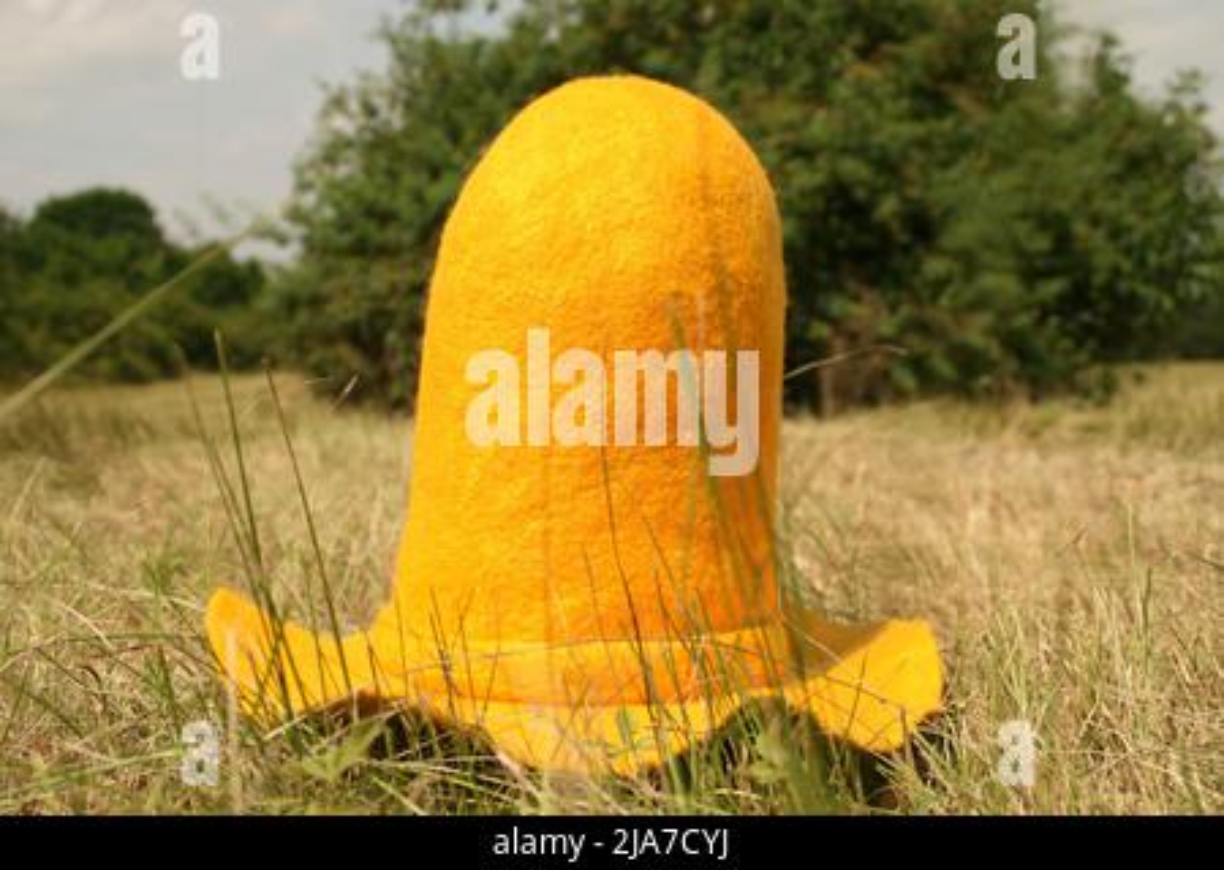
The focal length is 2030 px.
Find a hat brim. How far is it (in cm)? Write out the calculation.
Location: (605, 727)
Edges: (224, 672), (937, 694)
Size in the image = √((937 - 224)² + (694 - 672)²) = 713 px
Physical size ≈ 34.8 cm
Distance = focal length × physical size / size in the image = 2030 × 34.8 / 713 = 99.1 cm
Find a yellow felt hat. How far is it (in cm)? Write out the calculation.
Location: (588, 523)
Edges: (567, 768), (632, 77)
Size in the image = √((632 - 567)² + (768 - 77)²) = 694 px
Physical size ≈ 34.2 cm
Distance = focal length × physical size / size in the image = 2030 × 34.2 / 694 = 100.0 cm
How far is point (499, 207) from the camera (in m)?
1.01
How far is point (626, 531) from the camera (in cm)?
99.9
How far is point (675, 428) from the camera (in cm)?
99.8
